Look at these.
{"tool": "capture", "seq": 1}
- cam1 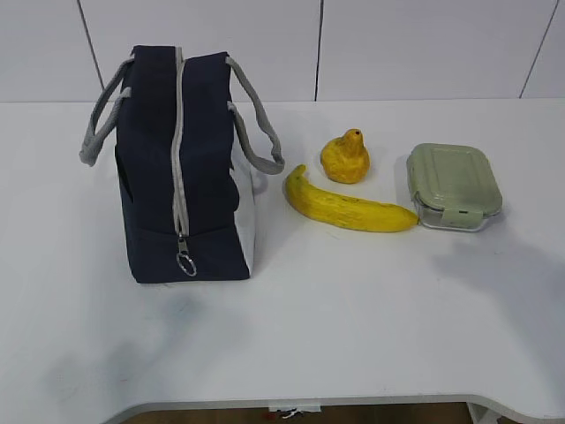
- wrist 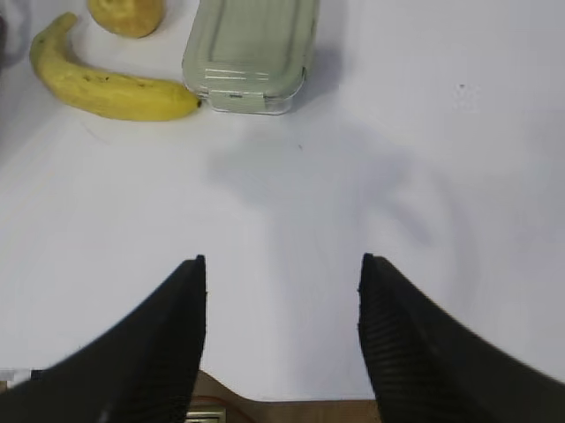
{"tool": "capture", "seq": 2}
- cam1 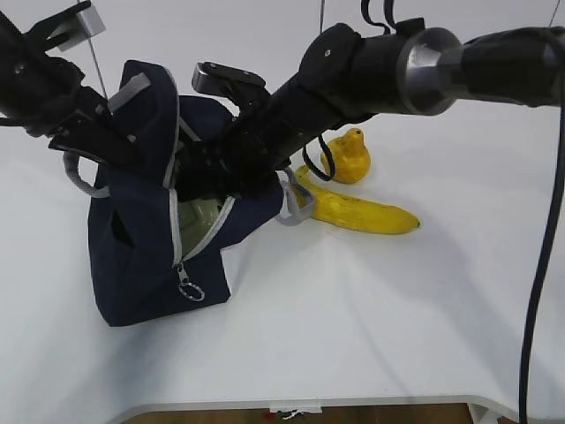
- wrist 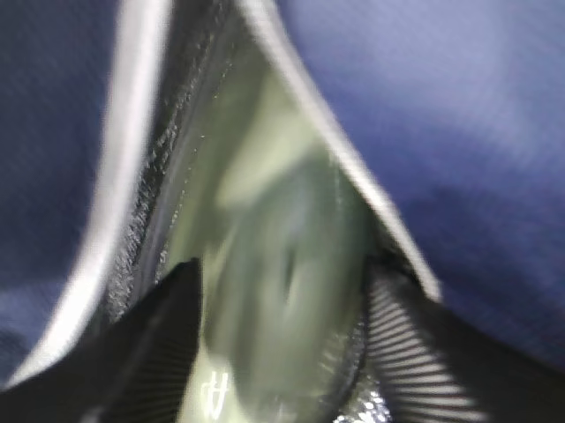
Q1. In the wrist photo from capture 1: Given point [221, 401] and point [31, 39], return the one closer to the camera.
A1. Point [221, 401].

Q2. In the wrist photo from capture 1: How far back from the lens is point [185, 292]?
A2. 3.9 inches.

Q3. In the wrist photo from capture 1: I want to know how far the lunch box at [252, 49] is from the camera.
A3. 13.9 inches.

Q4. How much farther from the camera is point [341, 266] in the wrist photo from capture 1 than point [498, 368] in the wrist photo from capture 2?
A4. 10.3 inches.

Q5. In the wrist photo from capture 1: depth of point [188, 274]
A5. 4.1 inches.

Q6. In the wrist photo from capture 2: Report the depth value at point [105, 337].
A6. 3.1 inches.

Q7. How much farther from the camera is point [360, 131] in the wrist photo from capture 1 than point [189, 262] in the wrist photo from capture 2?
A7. 10.3 inches.

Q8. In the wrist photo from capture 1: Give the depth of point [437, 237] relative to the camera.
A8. 13.0 inches.

